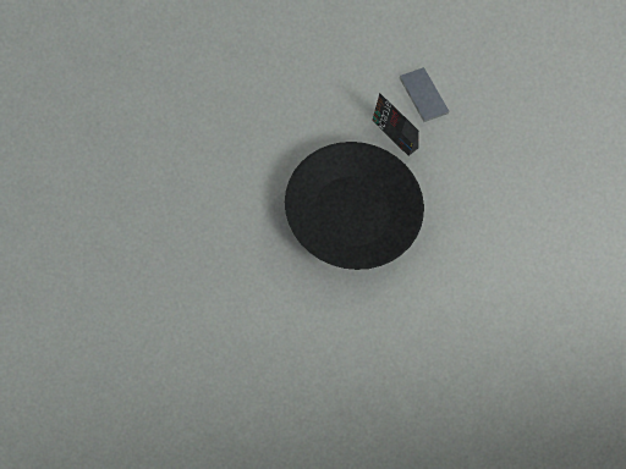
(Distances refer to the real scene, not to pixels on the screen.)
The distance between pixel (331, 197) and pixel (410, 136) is 4 inches.
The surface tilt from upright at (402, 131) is 0 degrees.
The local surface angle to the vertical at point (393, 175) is 54 degrees.
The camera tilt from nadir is 22 degrees.
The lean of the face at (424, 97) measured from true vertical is 90 degrees.
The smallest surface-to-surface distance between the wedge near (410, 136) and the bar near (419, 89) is 1 inch.
